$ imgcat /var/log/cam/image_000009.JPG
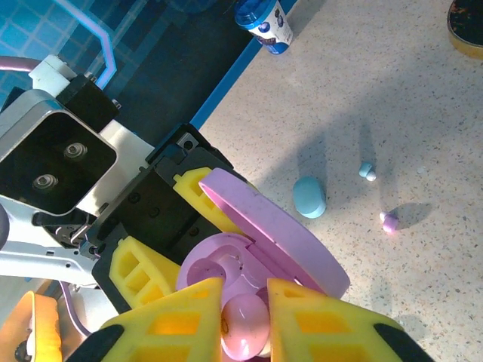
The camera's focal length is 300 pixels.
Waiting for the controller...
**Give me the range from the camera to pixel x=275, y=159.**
50.4 cm.

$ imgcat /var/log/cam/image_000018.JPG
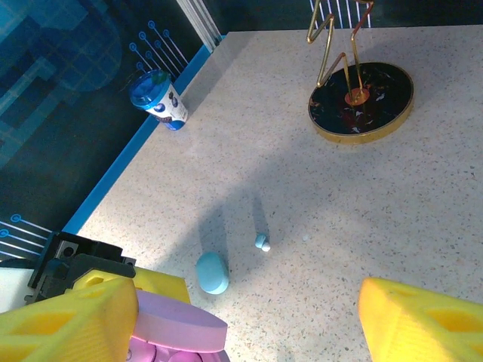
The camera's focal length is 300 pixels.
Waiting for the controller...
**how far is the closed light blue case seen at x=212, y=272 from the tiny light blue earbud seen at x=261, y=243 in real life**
8.0 cm.

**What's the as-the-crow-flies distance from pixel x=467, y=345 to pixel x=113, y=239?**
60.0 cm.

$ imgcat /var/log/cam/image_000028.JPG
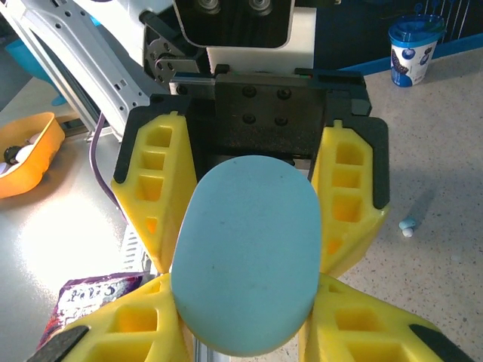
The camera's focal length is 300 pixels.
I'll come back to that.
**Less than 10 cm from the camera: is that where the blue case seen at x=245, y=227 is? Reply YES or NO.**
YES.

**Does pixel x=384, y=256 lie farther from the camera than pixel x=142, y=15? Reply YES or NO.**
YES.

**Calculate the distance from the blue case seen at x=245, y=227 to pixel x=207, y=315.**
2.5 cm.

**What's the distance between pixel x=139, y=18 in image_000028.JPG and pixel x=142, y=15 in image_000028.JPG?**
0.4 cm.

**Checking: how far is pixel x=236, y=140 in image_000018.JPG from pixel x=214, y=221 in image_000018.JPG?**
16.7 cm.

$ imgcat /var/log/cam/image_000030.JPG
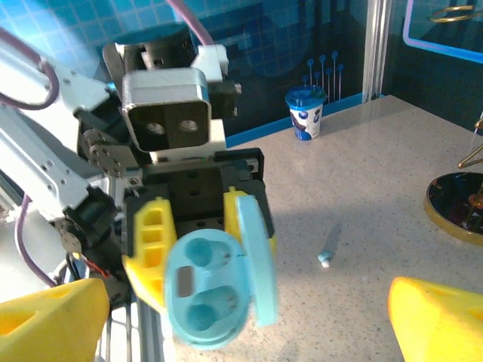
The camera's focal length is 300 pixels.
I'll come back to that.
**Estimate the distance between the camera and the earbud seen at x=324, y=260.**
44.6 cm.

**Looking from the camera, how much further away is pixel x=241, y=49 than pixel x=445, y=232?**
25.8 cm.

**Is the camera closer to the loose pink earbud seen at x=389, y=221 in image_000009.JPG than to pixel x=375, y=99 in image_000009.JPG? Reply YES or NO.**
YES.

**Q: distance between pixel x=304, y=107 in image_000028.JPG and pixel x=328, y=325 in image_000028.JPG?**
10.2 cm.

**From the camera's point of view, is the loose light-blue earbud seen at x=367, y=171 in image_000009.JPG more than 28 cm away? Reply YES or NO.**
YES.

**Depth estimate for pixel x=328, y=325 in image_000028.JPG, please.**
6.4 cm.

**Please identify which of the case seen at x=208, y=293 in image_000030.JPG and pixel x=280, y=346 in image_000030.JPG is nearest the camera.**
The case seen at x=208, y=293 in image_000030.JPG.

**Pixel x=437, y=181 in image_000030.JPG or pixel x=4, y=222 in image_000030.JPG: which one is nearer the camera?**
Pixel x=437, y=181 in image_000030.JPG.

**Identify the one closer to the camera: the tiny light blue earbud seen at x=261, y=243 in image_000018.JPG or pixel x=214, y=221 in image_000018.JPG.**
The tiny light blue earbud seen at x=261, y=243 in image_000018.JPG.

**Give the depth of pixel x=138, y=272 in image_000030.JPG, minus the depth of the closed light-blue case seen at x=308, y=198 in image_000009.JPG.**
-25.3 cm.

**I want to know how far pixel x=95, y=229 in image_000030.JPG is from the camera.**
43.9 cm.

